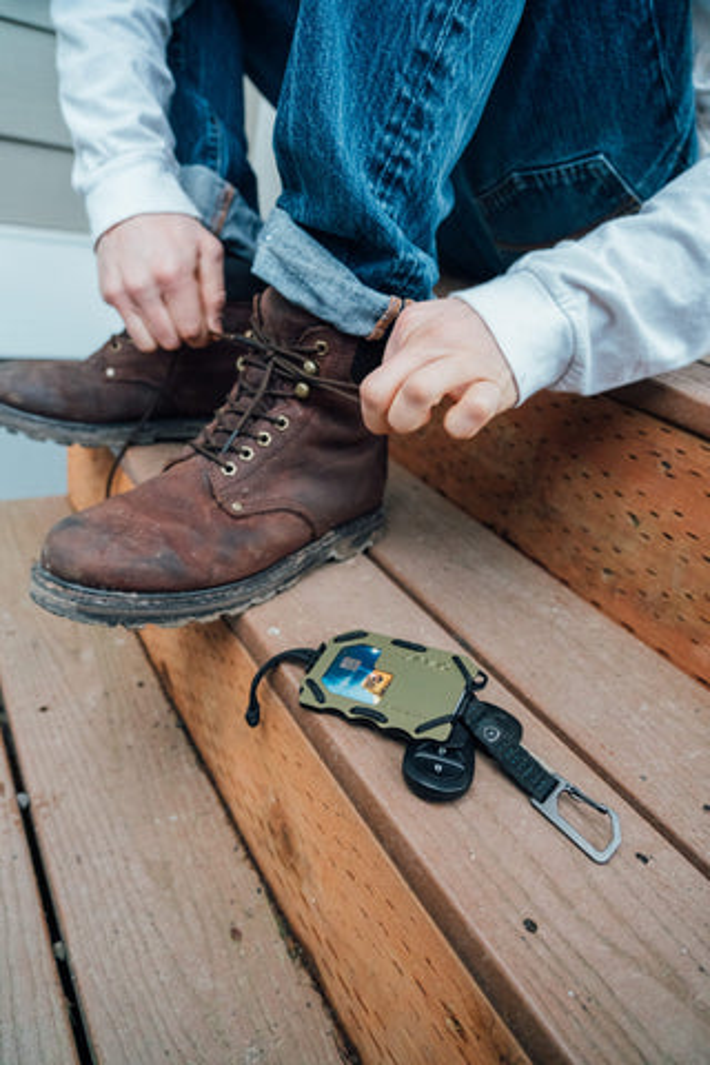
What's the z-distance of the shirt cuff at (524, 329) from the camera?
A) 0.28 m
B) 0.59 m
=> B
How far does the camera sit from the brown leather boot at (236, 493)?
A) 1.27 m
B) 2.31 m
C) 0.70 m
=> C
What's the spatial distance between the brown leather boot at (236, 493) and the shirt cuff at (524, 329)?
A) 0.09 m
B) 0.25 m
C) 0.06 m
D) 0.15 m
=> B
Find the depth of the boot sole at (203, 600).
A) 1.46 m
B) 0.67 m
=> B
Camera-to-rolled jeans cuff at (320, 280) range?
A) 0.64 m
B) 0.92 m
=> A
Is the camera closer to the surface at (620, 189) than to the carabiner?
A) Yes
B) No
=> B
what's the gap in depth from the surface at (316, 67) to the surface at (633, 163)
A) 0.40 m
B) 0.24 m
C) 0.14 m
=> C
